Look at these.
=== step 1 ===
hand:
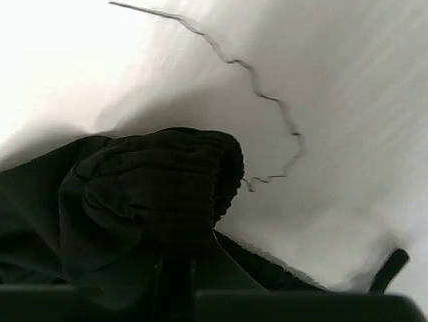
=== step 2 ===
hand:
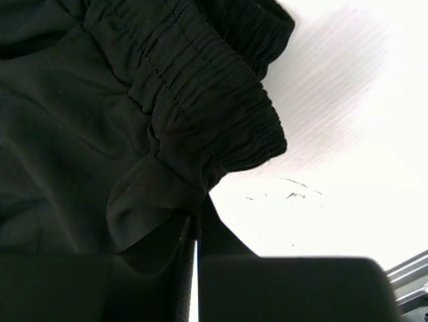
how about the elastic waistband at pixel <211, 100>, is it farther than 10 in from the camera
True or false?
False
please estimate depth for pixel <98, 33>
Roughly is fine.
7 in
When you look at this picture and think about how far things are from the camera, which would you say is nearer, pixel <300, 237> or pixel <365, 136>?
Pixel <365, 136>
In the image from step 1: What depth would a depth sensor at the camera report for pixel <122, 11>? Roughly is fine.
4 in
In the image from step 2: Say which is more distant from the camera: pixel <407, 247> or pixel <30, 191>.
Pixel <407, 247>
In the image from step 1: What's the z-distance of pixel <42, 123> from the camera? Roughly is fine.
5 in
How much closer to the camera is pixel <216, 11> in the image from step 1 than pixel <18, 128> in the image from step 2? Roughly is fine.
4 in
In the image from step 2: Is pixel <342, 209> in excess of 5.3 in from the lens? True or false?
True
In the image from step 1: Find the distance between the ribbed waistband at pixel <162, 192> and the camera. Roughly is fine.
4 in
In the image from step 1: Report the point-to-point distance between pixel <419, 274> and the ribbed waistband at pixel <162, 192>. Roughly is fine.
5 in
